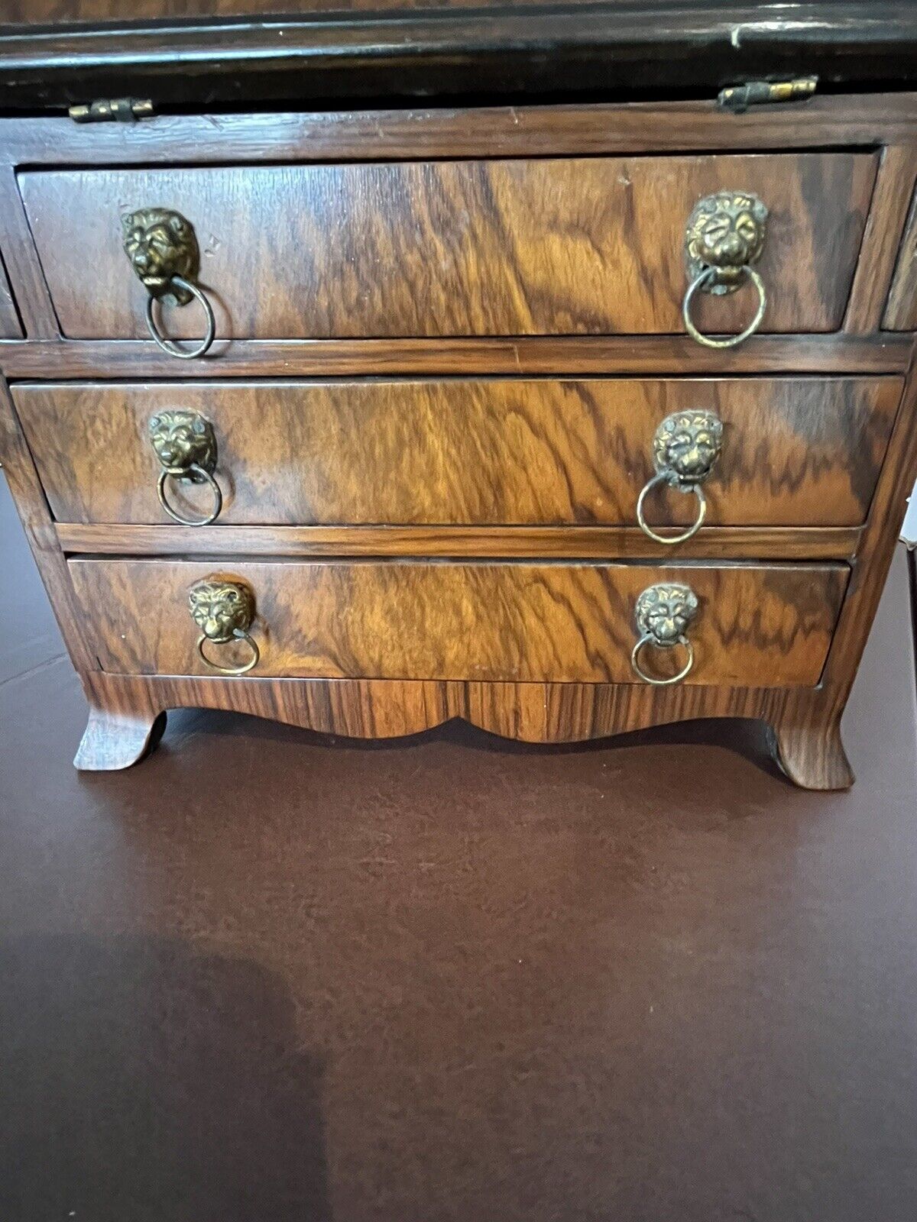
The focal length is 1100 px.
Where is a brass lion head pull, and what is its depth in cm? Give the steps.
Pixel: (724, 256)
Edge pixels: (715, 347), (731, 191)
Apparent size = sqrt((731 - 715)^2 + (347 - 191)^2) = 157 px
True size ≈ 4.5 cm
Depth = focal length * true size / apparent size = 1100 * 4.5 / 157 = 31.5 cm
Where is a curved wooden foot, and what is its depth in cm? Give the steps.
Pixel: (118, 739)
Edge pixels: (73, 759), (164, 720)
Apparent size = sqrt((164 - 73)^2 + (759 - 720)^2) = 99 px
True size ≈ 4.0 cm
Depth = focal length * true size / apparent size = 1100 * 4.0 / 99 = 44.4 cm
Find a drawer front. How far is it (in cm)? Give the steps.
Pixel: (466, 451)
Edge pixels: (32, 445), (882, 451)
Apparent size = sqrt((882 - 32)^2 + (451 - 445)^2) = 850 px
True size ≈ 28.1 cm
Depth = focal length * true size / apparent size = 1100 * 28.1 / 850 = 36.4 cm
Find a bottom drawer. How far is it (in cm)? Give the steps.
Pixel: (468, 621)
Edge pixels: (89, 615), (834, 621)
Apparent size = sqrt((834 - 89)^2 + (621 - 615)^2) = 745 px
True size ≈ 26.9 cm
Depth = focal length * true size / apparent size = 1100 * 26.9 / 745 = 39.7 cm
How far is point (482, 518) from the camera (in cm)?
37.7
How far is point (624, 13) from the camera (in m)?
0.292
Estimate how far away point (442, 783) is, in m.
0.445
